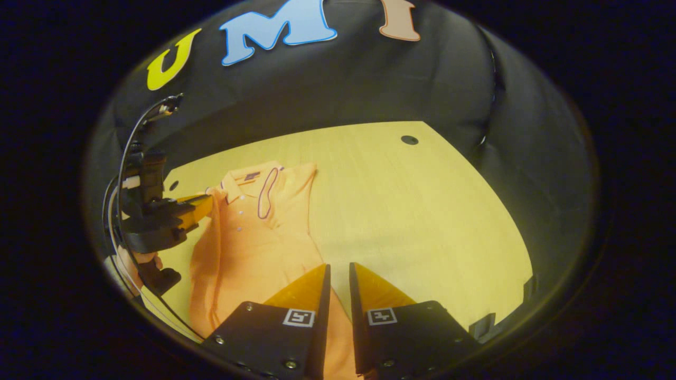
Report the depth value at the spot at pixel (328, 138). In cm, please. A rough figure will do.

Roughly 51cm

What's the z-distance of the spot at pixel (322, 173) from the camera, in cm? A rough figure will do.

Roughly 40cm

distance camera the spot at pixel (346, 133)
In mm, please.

Roughly 528mm

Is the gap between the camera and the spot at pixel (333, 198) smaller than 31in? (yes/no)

Yes

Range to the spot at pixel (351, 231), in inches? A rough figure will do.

Roughly 11in

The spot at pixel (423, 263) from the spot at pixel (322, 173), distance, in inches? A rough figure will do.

Roughly 12in

